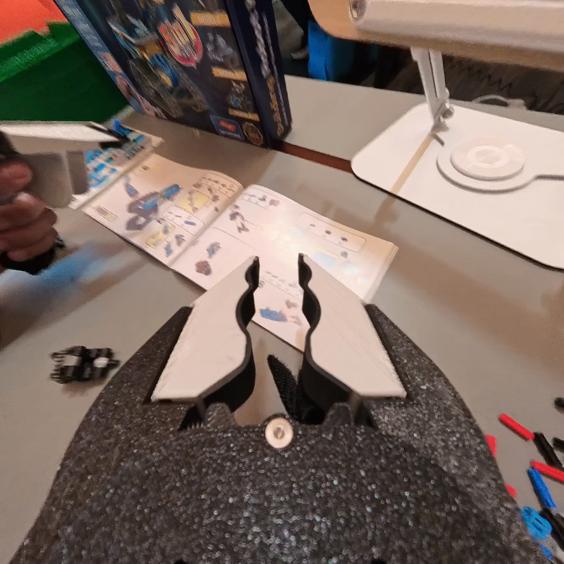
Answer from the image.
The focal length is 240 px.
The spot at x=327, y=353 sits 7 cm from the camera.
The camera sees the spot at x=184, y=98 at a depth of 33 cm.
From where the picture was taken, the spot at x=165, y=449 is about 5 cm away.
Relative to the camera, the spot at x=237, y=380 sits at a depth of 7 cm.
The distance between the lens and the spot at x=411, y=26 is 13 cm.
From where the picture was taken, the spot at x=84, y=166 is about 22 cm away.
